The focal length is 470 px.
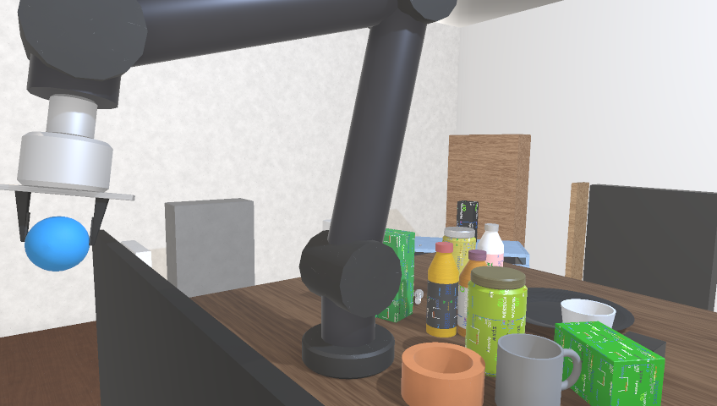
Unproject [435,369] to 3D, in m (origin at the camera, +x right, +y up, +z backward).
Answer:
(0.106, -0.230, -0.646)

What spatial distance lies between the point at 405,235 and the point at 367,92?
0.298 m

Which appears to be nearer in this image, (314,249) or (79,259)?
(79,259)

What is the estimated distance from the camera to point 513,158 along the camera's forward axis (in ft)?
8.740

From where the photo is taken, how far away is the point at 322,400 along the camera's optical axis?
0.591 m

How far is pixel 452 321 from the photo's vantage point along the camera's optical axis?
0.794 meters

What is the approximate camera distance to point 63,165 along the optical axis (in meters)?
0.449

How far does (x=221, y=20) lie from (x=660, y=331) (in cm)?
87.7

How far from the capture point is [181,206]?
2505 millimetres

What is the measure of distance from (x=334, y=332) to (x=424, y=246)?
1.405 meters

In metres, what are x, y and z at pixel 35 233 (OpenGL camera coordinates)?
(-0.315, -0.030, -0.456)

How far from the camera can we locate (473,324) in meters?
0.665

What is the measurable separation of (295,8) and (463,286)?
1.663ft

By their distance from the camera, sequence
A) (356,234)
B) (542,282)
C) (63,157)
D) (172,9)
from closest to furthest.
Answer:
(63,157), (172,9), (356,234), (542,282)

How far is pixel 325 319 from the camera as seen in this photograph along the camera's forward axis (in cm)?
68.0

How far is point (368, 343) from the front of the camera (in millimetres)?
679

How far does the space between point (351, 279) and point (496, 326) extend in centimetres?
21.2

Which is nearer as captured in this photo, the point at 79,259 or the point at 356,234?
the point at 79,259

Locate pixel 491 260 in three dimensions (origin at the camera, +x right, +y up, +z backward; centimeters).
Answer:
(29.1, -12.5, -101.8)

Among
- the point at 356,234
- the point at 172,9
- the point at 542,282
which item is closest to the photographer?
the point at 172,9

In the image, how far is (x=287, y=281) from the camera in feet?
3.633

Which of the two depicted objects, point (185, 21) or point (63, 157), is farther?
point (185, 21)

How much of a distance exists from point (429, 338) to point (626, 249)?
4.900ft
